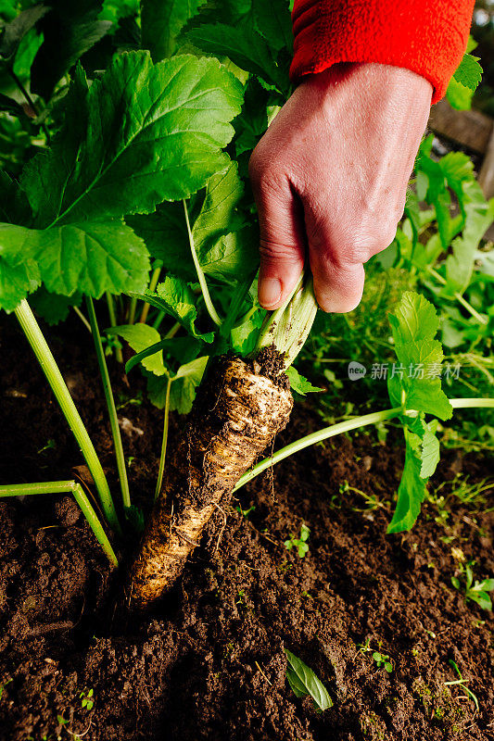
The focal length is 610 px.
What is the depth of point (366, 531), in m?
0.442
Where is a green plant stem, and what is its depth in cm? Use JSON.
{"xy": [67, 408], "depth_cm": 29.5}
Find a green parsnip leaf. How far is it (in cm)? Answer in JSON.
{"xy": [417, 399], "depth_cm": 35.5}
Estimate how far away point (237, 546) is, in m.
0.370
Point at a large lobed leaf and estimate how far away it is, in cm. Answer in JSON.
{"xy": [137, 141], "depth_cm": 25.9}
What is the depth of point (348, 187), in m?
0.265
